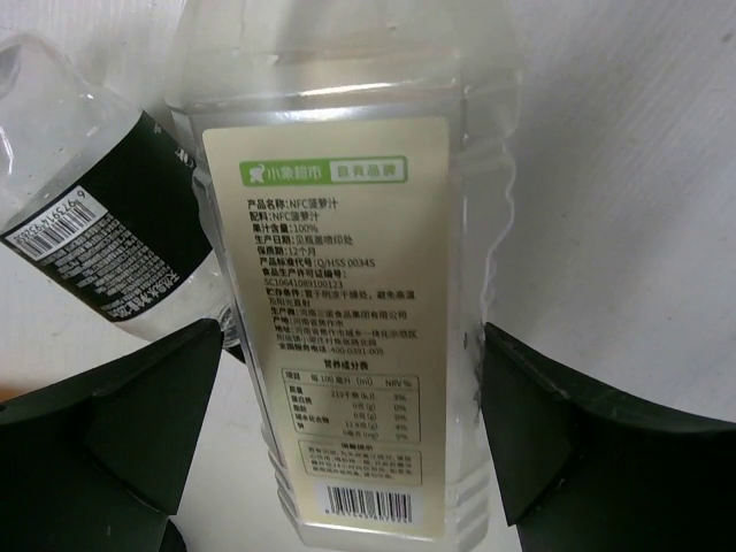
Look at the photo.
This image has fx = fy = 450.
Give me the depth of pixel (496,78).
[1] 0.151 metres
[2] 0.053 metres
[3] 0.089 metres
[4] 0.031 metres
[1] 0.151 metres
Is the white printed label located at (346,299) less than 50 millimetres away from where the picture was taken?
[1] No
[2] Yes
[1] No
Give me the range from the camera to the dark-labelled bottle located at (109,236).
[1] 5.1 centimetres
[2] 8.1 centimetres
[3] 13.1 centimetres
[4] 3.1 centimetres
[3] 13.1 centimetres
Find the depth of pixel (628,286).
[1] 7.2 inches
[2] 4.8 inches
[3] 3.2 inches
[1] 7.2 inches
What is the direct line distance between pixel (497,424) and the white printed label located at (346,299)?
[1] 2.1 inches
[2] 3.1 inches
[1] 2.1 inches
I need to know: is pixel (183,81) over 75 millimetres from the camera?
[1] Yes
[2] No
[1] Yes
